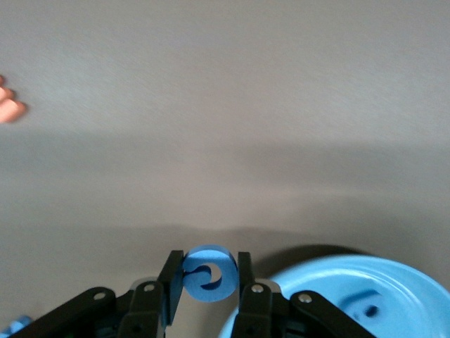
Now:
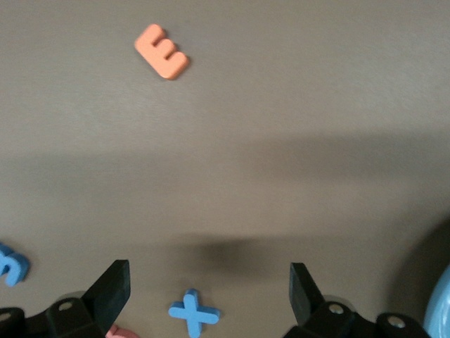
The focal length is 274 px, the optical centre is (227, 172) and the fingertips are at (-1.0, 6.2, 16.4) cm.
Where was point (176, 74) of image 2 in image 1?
[9, 119]
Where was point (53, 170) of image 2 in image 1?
out of view
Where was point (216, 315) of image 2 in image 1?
out of view
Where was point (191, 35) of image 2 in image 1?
[28, 84]
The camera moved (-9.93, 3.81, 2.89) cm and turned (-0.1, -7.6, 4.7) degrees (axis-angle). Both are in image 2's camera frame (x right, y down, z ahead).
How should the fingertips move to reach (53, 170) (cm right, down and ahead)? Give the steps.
In image 1: out of view, so can't triangulate
Depth ~ 20.5 cm
Right of the camera = (x - centre x) * depth / focal length = (53 - 227) * 20.5 / 274 = -13.0 cm
Down from the camera = (y - centre y) * depth / focal length = (170 - 172) * 20.5 / 274 = -0.1 cm
From the fingertips = (right, down, depth) - fingertips = (-13.0, -0.1, 20.5) - (-1.0, 6.2, 16.4) = (-12.0, -6.3, 4.1) cm
Would closing now pinch that exact spot? no
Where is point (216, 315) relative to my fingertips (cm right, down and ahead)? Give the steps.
In image 1: out of view, so can't triangulate
Depth ~ 20.4 cm
Right of the camera ~ -0.8 cm
Down from the camera ~ 10.8 cm
From the fingertips = (right, down, depth) - fingertips = (-0.8, 10.8, 20.4) - (-1.0, 6.2, 16.4) = (0.2, 4.6, 4.0) cm
Would closing now pinch that exact spot? no
